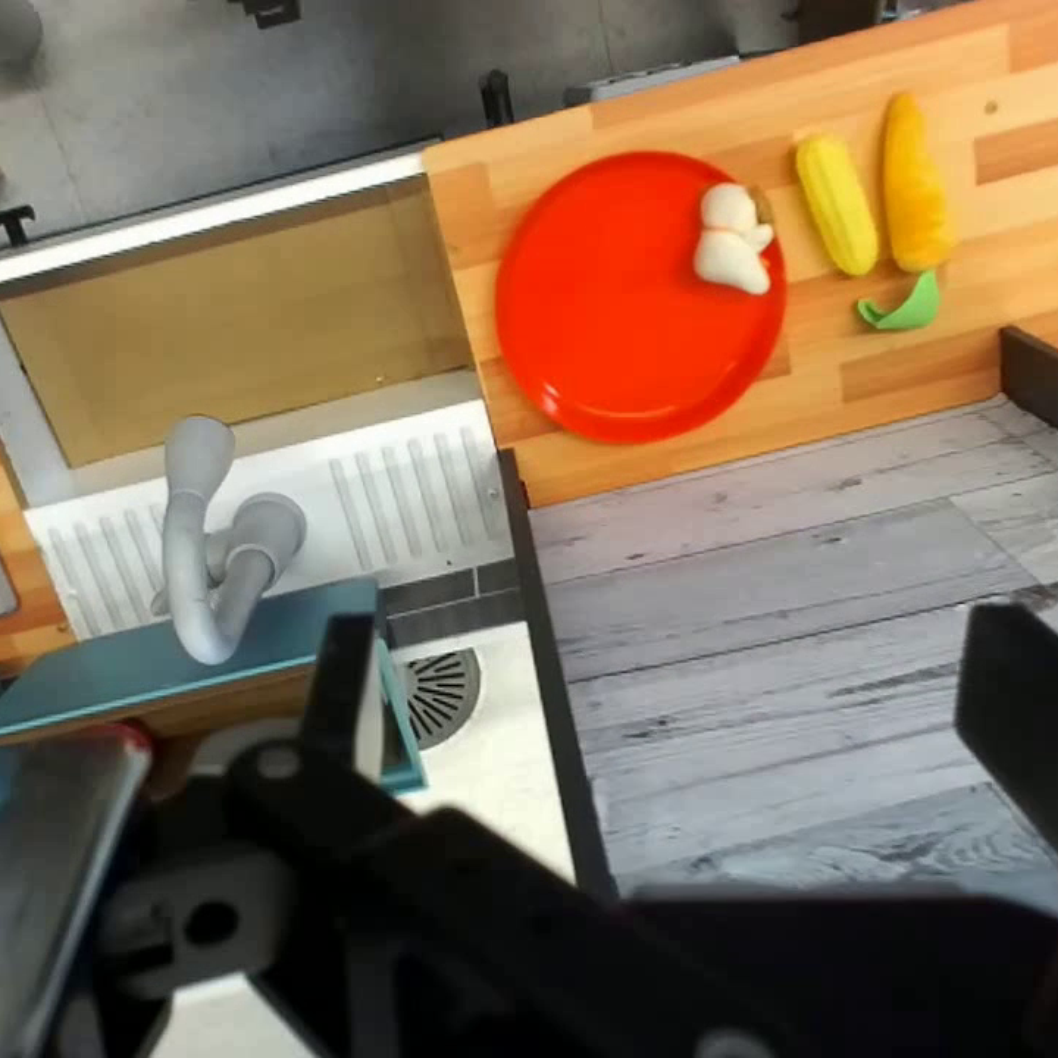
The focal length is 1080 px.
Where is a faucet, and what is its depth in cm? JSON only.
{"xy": [188, 542], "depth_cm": 51.1}
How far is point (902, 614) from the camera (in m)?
0.505
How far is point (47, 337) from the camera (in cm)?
78.6
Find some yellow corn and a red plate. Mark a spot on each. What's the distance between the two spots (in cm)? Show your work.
Yellow corn: pixel (838, 206), depth ~ 63.1 cm
Red plate: pixel (623, 322), depth ~ 66.9 cm
Offset across the image ~ 13.5 cm
Depth offset = 66.9 - 63.1 = 3.8 cm
Straight-line distance = sqrt(offset across the image**2 + depth offset**2) = sqrt(13.5**2 + 3.8**2) = 14.0 cm
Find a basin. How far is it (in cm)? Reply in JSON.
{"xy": [212, 338], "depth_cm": 78.8}
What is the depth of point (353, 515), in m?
0.713
